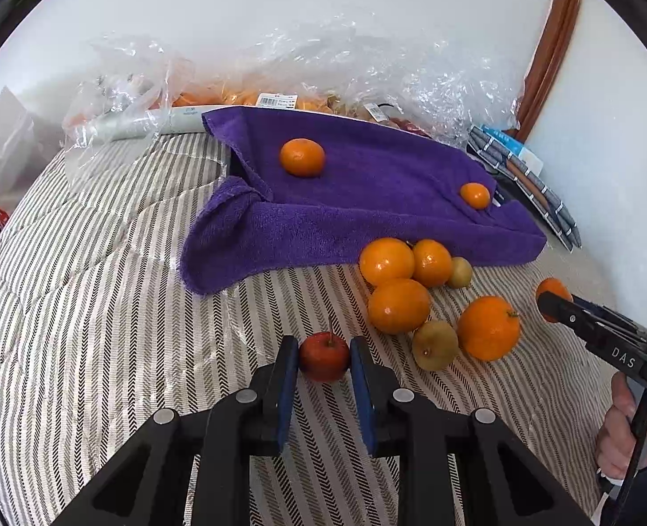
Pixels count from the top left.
please estimate depth for pixel (x=490, y=318)
In cm, please. A rough figure will do. Answer in JSON.
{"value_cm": 14}

which one closer to camera, pixel (x=420, y=191) or pixel (x=376, y=93)? Answer in JSON.
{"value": "pixel (x=420, y=191)"}

Guess how far pixel (x=358, y=200) is from the lens. In cm, please. A rough figure will do. Answer in JSON.
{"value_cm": 23}

From where this photo was taken, how far away is pixel (x=323, y=258), in cm? A rough figure will do. Answer in JSON.
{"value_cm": 17}

Which sits in front relative to the camera, pixel (x=181, y=65) or pixel (x=124, y=237)? Answer in JSON.
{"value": "pixel (x=124, y=237)"}

